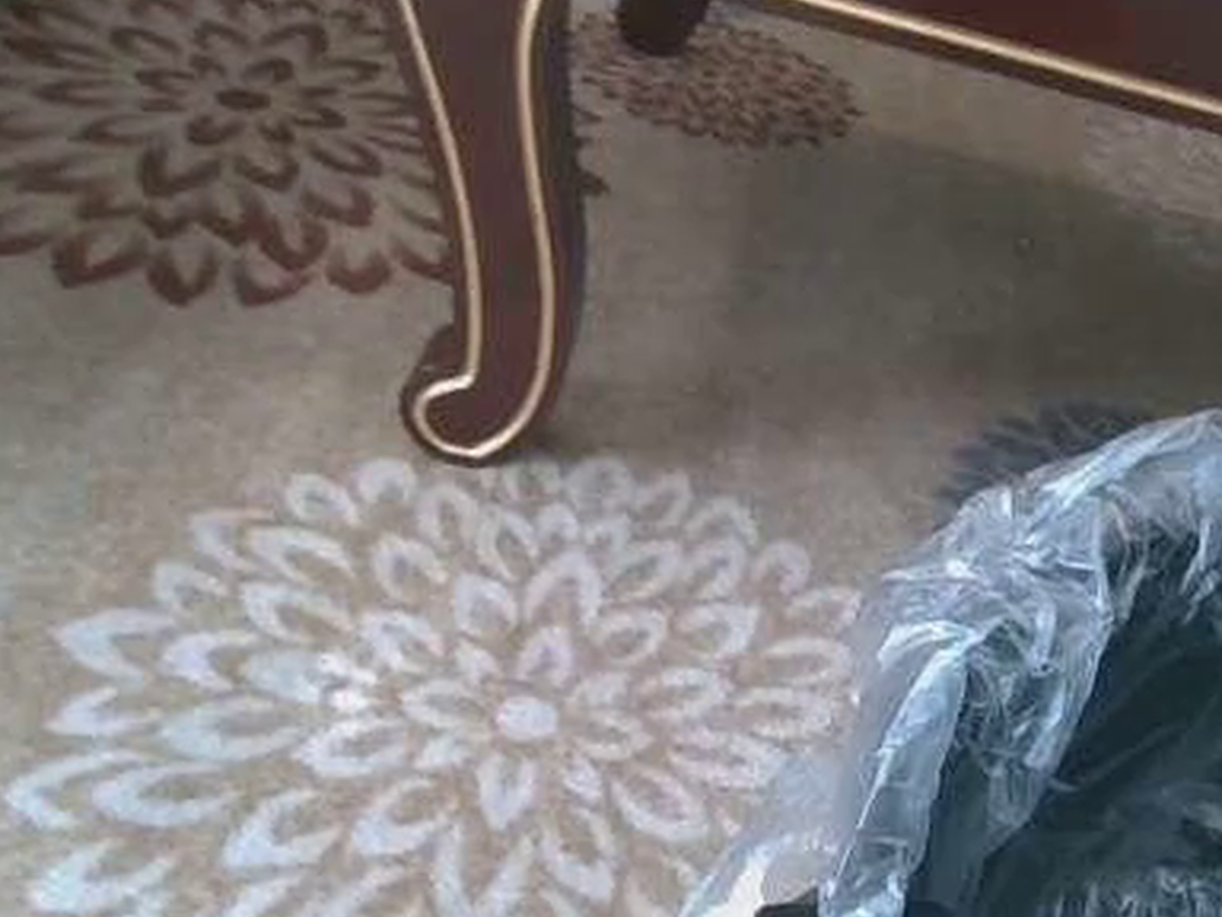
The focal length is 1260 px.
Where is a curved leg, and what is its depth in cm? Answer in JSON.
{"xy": [647, 33], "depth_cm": 123.6}
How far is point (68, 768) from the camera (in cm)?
56.1
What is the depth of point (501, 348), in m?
0.706
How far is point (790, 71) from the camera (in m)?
1.282
